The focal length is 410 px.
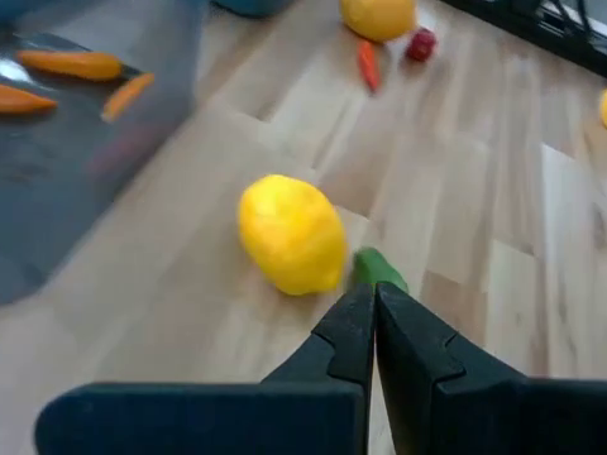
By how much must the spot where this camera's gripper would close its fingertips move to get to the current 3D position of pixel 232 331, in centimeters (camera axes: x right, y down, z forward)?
(-5.4, 3.1, 9.5)

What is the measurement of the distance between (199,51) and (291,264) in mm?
215

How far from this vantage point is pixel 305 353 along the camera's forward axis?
2.59 inches

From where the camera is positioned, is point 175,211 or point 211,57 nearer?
point 175,211

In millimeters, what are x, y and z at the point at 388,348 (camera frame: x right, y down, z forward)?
(18, 25, 82)

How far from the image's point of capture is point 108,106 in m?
0.254

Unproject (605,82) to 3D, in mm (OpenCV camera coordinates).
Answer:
(371, -179, 471)

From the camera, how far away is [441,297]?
9.48 inches

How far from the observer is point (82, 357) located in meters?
0.184

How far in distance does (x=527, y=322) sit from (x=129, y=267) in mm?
232

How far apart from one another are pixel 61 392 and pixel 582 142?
45.3 cm

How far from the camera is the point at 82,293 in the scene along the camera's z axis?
7.85 inches

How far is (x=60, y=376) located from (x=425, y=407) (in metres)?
0.171

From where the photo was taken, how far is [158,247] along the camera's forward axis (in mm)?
221

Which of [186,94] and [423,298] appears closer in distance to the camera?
[423,298]

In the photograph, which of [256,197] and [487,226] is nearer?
[256,197]

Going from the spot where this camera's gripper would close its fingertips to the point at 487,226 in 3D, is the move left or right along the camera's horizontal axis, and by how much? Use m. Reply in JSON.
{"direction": "right", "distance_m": 0.113}

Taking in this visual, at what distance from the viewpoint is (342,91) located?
1.101ft

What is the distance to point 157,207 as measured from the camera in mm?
234

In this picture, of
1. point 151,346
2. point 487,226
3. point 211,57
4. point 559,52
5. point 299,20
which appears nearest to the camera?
point 151,346

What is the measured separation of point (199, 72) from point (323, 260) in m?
0.194

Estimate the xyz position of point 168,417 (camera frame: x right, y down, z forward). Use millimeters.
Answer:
(-12, 16, 36)

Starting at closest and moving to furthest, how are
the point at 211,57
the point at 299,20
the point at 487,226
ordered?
1. the point at 487,226
2. the point at 211,57
3. the point at 299,20

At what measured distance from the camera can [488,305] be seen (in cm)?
24.5

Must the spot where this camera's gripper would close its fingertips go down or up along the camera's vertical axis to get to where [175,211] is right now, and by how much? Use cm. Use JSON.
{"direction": "up", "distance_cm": 2.9}

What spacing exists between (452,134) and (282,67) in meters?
0.151

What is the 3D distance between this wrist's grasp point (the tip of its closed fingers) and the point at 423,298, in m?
0.142
